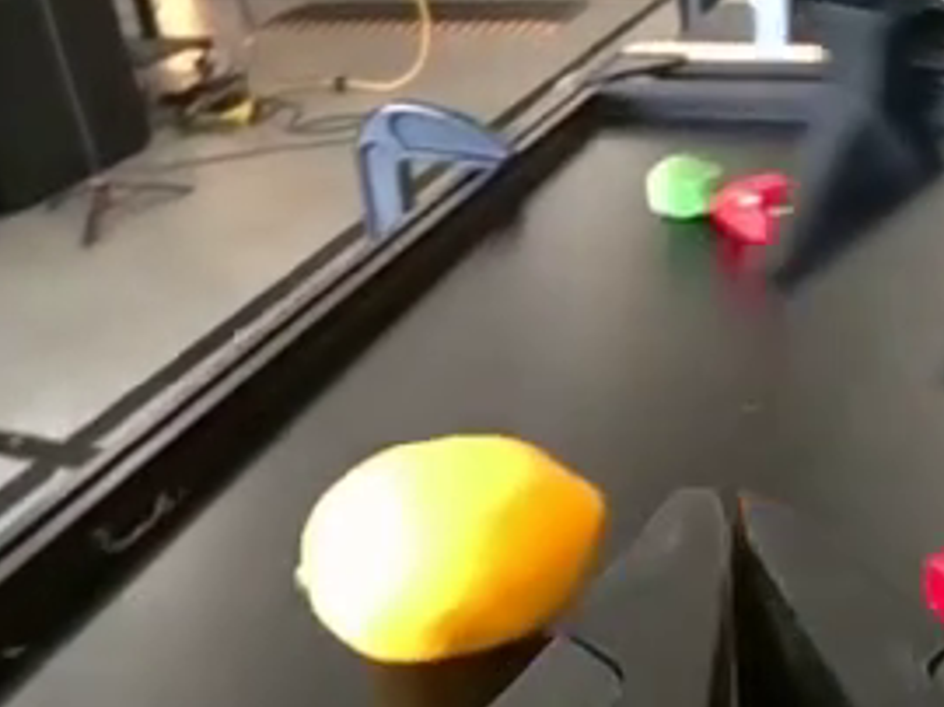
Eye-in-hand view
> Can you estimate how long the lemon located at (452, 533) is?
~82mm
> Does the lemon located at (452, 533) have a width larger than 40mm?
yes
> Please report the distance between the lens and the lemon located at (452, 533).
~286mm
